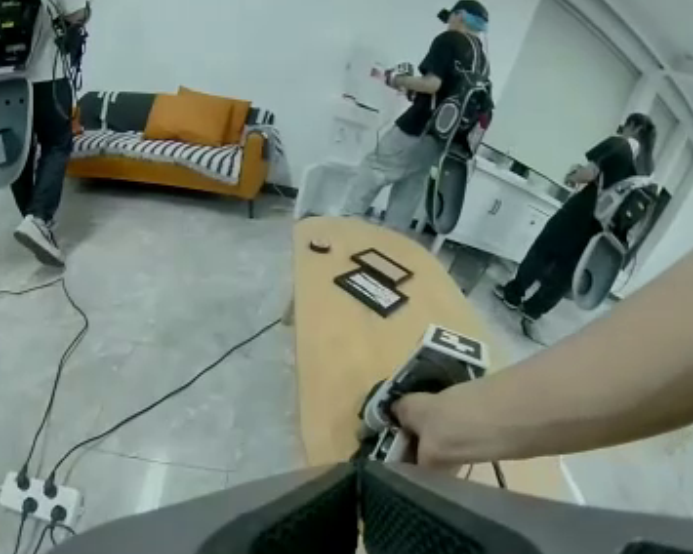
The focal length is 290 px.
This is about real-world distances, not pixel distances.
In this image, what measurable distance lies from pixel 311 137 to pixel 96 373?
2003mm

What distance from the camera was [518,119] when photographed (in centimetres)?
228.7

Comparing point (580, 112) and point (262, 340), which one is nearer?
point (262, 340)

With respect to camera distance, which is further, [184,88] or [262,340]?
[184,88]

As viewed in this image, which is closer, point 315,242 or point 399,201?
point 315,242

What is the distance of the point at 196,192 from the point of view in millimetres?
1983

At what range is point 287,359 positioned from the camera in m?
0.988

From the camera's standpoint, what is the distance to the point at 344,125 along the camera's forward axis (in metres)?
1.887

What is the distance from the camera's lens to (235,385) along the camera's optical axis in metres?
0.847

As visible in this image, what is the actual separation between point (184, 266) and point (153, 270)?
0.140 meters

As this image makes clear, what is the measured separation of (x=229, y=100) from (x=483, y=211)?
6.404 ft

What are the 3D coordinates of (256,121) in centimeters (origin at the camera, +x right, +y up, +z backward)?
(-63.0, 111.3, -200.0)

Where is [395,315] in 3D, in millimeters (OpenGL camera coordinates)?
(107, -82, -636)

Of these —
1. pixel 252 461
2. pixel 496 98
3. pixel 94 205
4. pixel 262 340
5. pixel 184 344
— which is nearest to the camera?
pixel 252 461

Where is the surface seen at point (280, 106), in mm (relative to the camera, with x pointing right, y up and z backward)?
(-470, 1229, -2007)

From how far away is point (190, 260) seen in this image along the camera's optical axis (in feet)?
4.358

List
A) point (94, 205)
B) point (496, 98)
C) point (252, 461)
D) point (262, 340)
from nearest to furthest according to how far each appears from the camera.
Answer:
point (252, 461) → point (262, 340) → point (94, 205) → point (496, 98)

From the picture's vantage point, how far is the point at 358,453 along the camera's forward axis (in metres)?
0.308

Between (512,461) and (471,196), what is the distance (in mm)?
2002

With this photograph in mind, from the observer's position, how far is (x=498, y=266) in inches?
100.21

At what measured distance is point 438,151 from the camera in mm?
1514

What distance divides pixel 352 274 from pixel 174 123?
171.5 centimetres

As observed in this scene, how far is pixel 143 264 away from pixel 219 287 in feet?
1.277
